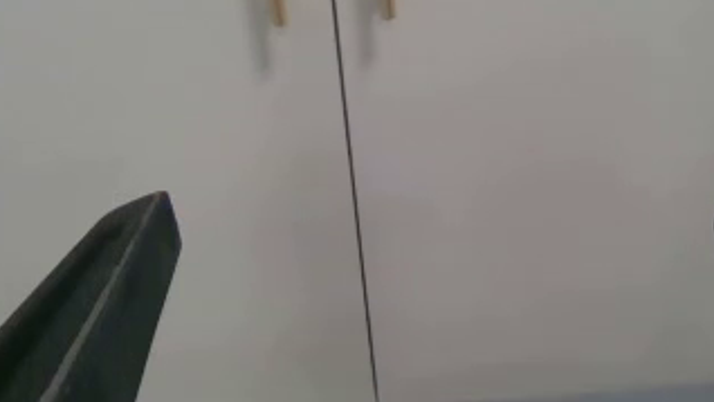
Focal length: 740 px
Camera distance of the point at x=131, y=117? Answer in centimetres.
61.3 centimetres
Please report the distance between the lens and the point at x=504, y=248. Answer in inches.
27.9 inches
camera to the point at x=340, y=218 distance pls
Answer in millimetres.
679 millimetres
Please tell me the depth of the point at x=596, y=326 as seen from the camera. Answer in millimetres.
770 millimetres
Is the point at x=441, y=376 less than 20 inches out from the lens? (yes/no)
no
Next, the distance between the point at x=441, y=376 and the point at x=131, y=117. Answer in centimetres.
42.6 centimetres
